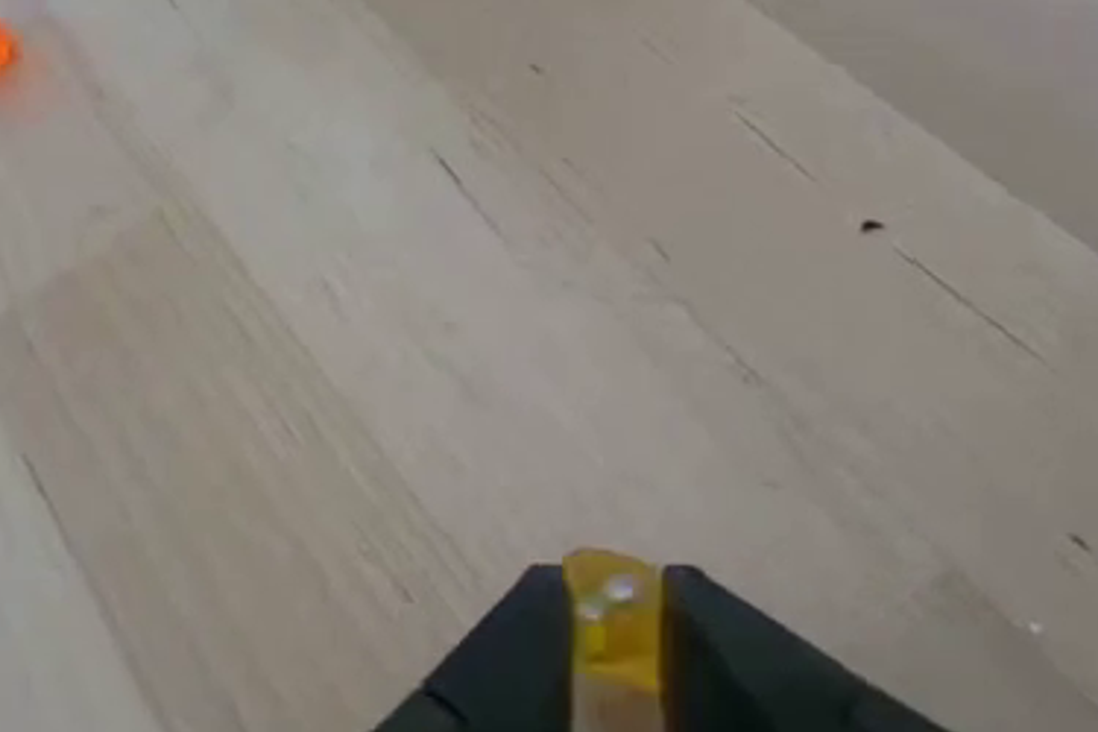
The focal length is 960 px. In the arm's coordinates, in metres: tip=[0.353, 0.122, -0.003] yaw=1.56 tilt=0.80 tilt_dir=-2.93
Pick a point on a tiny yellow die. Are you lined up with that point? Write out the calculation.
Tiny yellow die: at (607, 604)
Spot straight below the gripper: (631, 613)
Gap right in the picture ≈ -0.003 m
Gap up in the picture ≈ 0.001 m
Picture right, in the arm's axes = (cos(yaw), sin(yaw)) = (cos(1.56), sin(1.56)) = (0.011, 1.000)
Picture up, in the arm's axes = (-sin(yaw), cos(yaw)) = (-1.000, 0.011)
Move = gap right × picture right + gap up × picture up = -0.003 × (0.011, 1.000) + 0.001 × (-1.000, 0.011) = (-0.001, -0.003) m
Target = tip + move = (0.353, 0.122) + (-0.001, -0.003) = (0.352, 0.119) m
Length of the move = √((-0.001)² + (-0.003)²) = 0.003 m
Lined up (within 0.02 m)? 0.003 < 0.02, so yes
